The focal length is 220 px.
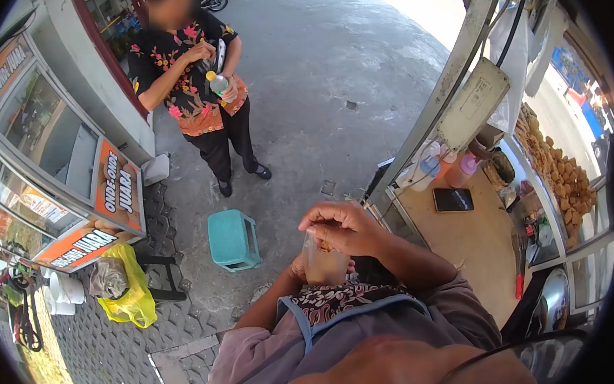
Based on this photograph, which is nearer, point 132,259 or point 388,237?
point 388,237

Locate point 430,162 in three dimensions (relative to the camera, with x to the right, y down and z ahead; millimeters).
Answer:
(324, -73, 493)

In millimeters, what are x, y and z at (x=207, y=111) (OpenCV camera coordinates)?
(-422, -340, 800)

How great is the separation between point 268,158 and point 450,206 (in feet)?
4.71

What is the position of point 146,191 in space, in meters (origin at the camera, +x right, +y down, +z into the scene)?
(-1.478, 0.014, 1.597)

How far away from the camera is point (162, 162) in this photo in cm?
162.8

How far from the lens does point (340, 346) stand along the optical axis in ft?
0.63

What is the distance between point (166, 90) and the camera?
59.0cm

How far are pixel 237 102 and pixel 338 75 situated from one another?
189.0 centimetres

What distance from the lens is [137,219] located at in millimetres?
1167

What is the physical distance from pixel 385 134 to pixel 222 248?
62.50 inches

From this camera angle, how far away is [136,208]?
3.913ft

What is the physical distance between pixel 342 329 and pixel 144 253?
189.7 cm

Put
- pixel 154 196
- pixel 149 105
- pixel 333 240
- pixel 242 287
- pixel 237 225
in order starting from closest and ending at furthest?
pixel 333 240 < pixel 149 105 < pixel 237 225 < pixel 242 287 < pixel 154 196

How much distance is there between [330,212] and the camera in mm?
279

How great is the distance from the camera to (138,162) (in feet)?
4.70

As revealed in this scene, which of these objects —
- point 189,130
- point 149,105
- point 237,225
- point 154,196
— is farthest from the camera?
point 154,196

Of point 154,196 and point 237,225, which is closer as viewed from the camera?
point 237,225

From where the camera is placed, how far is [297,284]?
460 millimetres

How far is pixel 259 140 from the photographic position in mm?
1834

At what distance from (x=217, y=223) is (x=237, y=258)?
227 mm

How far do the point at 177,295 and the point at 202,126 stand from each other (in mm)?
1237
